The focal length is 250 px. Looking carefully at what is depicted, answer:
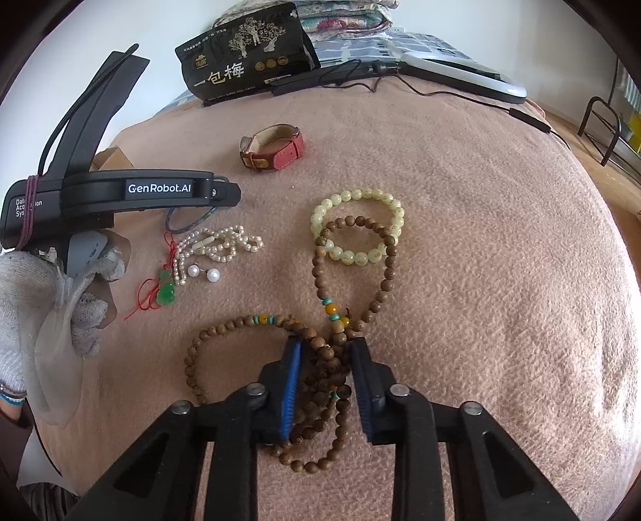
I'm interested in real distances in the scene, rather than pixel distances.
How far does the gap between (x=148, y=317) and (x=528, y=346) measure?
0.252m

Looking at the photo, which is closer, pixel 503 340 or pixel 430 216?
pixel 503 340

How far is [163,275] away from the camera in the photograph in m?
0.160

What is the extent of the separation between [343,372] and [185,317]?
0.352ft

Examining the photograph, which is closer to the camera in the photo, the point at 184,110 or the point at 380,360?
the point at 380,360

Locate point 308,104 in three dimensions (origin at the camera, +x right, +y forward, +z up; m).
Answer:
(-0.018, 0.258, 0.222)

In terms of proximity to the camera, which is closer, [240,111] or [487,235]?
[487,235]

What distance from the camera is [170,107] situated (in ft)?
1.619

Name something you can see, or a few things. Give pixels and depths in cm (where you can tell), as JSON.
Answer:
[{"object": "wooden bead necklace", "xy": [321, 361]}, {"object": "pink blanket", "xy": [481, 281], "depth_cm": 12.3}]

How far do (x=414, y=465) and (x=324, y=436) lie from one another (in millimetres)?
70

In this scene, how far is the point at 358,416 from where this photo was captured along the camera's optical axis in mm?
105

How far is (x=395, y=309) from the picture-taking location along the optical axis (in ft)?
0.410

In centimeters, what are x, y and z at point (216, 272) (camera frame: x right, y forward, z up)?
(-6.9, 15.1, 0.4)

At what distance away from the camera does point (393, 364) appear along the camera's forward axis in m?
0.113

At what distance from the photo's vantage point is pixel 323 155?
194mm

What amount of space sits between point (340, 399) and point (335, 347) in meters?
0.025

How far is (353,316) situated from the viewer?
0.415 ft

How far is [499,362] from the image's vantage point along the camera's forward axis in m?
0.101
